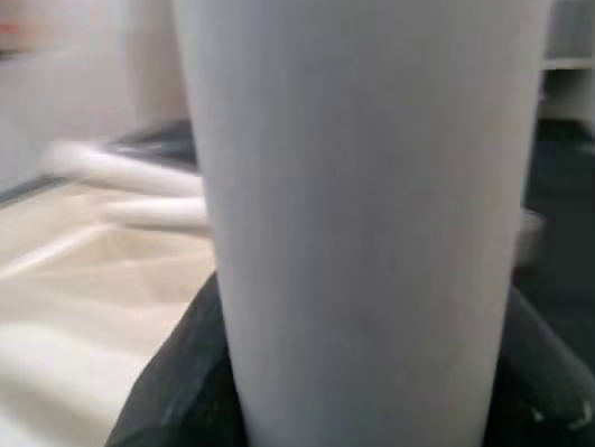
Looking through the camera, point (x=449, y=136) is about forty-eight millimetres away.
Ranking point (x=63, y=225) and point (x=112, y=291) by depth, the farther comes out as point (x=63, y=225).
Point (x=321, y=376) has a depth from the camera of fifty-three millimetres.
The segment joining point (x=321, y=376) and point (x=63, y=225) has a length of three hundred fifty-five millimetres.
The camera is separated from point (x=537, y=328) by sixty-three millimetres.
Measured point to point, point (x=496, y=435) and point (x=112, y=291) are two hundred sixty-four millimetres apart.
